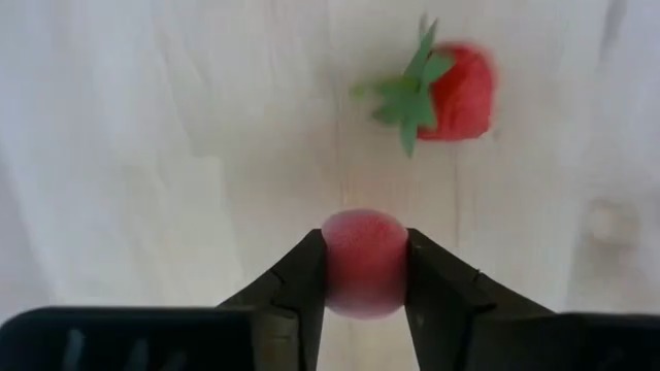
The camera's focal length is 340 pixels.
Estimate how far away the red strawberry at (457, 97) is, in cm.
9.9
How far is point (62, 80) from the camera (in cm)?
12.5
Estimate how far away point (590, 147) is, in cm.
12.2
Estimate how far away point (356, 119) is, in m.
0.123
